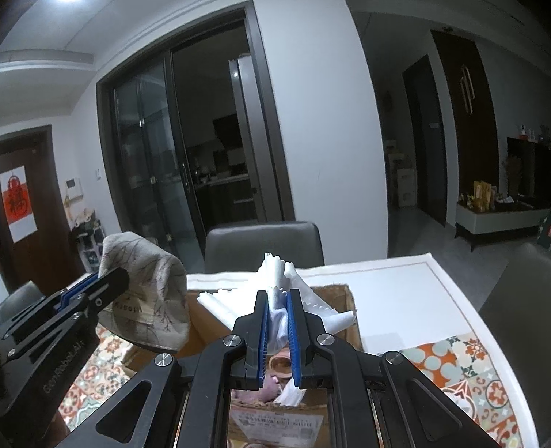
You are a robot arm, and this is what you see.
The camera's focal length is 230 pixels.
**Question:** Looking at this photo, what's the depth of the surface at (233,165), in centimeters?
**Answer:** 363.6

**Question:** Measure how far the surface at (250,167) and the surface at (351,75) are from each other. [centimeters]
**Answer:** 95.2

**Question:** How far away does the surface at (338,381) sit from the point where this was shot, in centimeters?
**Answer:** 5.2

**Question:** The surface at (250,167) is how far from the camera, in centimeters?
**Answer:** 162.2

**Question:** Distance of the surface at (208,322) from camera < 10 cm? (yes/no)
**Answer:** no

